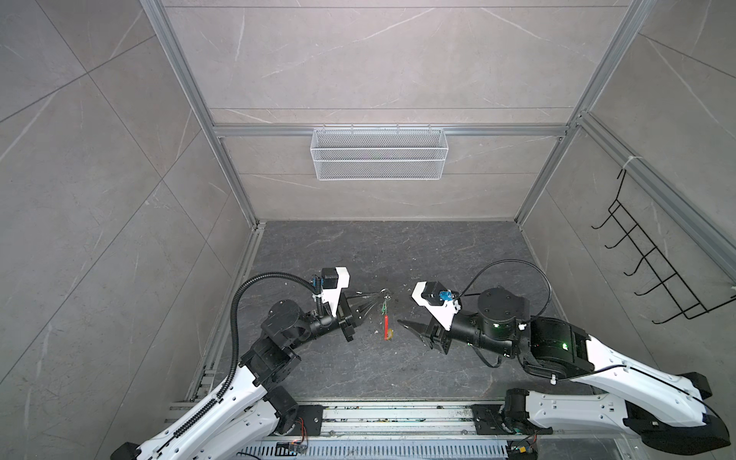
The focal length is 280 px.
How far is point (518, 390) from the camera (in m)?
0.67
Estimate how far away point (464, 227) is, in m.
1.21
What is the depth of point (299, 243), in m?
1.15
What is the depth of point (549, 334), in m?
0.42
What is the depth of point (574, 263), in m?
0.98
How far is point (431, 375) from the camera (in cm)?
82.9
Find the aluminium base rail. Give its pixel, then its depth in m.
(340, 419), 0.765 m
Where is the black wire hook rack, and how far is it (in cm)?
(635, 235), 73.4 cm
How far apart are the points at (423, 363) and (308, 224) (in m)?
0.73
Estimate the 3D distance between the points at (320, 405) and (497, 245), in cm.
87.2
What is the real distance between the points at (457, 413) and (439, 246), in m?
0.59
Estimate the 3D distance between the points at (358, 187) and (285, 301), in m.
0.73
